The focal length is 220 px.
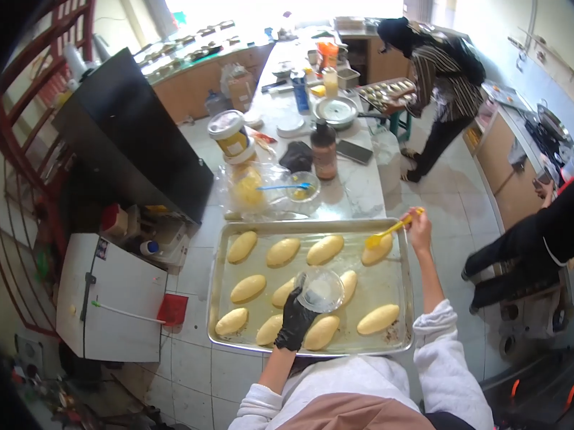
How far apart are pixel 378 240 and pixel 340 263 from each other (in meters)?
0.13

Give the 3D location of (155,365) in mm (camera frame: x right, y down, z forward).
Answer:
(-1100, 1187, 1236)

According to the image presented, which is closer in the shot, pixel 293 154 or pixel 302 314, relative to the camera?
pixel 302 314

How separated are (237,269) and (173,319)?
46.69 inches

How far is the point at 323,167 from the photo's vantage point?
0.71m

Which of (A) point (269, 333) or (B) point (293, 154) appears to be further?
(B) point (293, 154)

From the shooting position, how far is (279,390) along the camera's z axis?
0.36 m

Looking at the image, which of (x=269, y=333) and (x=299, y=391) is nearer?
(x=299, y=391)

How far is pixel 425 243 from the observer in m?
0.44

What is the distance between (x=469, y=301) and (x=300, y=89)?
163.2 cm

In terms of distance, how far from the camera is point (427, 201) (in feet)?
4.63

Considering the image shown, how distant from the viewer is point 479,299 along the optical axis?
974mm

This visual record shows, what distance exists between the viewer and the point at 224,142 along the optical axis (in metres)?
0.70

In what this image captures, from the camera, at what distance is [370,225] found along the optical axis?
638 millimetres

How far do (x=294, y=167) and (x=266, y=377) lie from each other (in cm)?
67.3

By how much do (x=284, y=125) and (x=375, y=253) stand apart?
25.91 inches

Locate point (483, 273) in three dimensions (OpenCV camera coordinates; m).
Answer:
(1.339, 0.406, 1.031)

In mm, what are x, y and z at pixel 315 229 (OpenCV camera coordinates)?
(85, 43, 668)

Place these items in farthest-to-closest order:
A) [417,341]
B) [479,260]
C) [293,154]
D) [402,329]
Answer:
[479,260] → [293,154] → [402,329] → [417,341]

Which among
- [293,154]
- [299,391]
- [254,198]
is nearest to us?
[299,391]

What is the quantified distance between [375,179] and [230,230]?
535 mm

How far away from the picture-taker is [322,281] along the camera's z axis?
545 millimetres

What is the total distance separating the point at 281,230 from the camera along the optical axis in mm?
696
